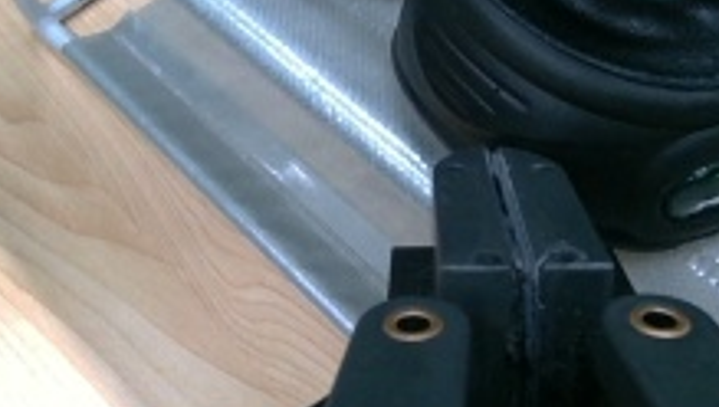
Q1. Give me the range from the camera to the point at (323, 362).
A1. 30.1cm

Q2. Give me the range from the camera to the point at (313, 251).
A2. 32.3cm

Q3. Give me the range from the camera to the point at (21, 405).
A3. 30.9cm

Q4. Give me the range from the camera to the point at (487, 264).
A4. 7.7cm

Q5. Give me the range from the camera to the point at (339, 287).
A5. 31.4cm

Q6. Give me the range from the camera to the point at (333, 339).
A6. 30.5cm

